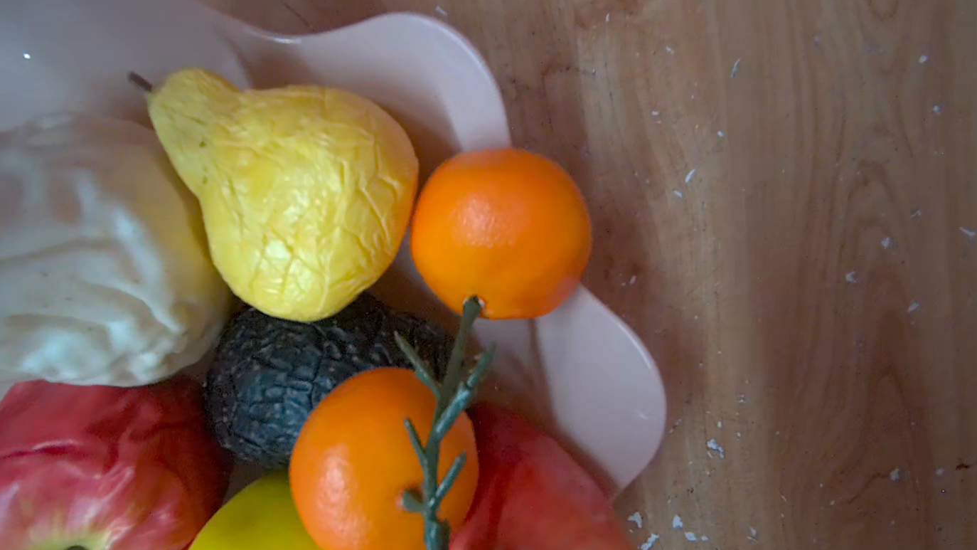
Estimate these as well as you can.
(1) Suppose the lens faces north horizontally: is the dark avocado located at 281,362 more to the east or west of the image centre?
Solution: west
(2) Of the two sideways gaps around the dark avocado, is the gap to the left border the larger one?
Solution: no
(3) As a diptych made by cutting this image in two, which panel shows the yellow-green fruit located at 296,161, right or left?
Solution: left
